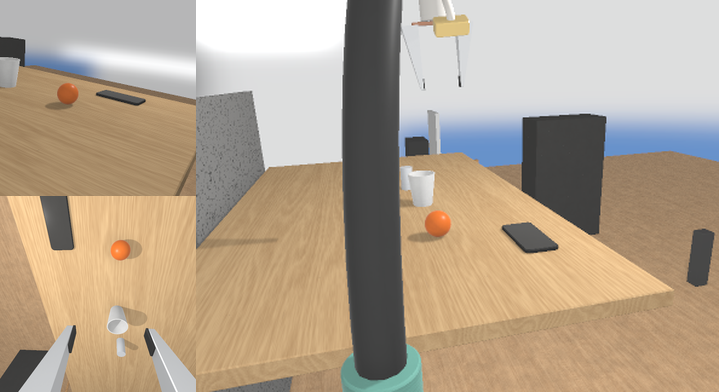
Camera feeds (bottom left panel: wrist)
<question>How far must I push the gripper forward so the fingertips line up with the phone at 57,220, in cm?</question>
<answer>30.2cm.</answer>
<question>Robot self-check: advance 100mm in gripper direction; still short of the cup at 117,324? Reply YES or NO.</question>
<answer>YES.</answer>
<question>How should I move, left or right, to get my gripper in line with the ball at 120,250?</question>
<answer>Right.</answer>
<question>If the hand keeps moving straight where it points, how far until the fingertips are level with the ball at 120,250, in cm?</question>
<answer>24.7cm.</answer>
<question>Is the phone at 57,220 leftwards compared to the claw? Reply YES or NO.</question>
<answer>YES.</answer>
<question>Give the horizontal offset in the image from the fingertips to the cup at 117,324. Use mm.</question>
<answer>Right: 42mm.</answer>
